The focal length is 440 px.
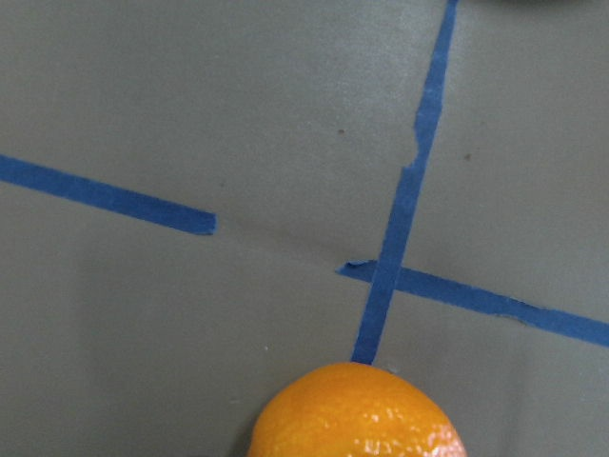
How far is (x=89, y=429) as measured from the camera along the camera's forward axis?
168 mm

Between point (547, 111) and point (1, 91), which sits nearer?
point (1, 91)

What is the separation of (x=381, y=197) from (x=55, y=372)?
145 mm

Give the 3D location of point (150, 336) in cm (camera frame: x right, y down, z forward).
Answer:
(-6.0, 4.3, 17.2)

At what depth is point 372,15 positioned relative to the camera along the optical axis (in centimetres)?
18.6

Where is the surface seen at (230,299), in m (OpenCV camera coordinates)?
(-0.030, 0.029, 0.175)

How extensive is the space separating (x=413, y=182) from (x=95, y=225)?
12.9cm

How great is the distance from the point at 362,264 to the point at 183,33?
4.66 inches

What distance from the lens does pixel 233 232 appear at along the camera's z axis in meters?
0.176

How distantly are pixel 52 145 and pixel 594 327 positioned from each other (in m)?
0.236

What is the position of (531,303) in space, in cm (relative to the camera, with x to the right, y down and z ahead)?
(9.6, 3.2, 18.7)

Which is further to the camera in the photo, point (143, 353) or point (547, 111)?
point (547, 111)

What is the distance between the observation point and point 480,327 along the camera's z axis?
0.604 feet

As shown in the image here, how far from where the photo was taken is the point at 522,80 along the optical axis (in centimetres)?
19.1

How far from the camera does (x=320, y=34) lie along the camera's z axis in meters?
0.183

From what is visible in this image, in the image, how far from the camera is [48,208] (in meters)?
0.170

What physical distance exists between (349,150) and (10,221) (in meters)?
0.135

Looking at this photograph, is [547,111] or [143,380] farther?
[547,111]

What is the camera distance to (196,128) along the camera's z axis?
0.580 ft

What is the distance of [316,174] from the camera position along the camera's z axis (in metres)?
0.180

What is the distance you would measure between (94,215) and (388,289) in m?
0.121
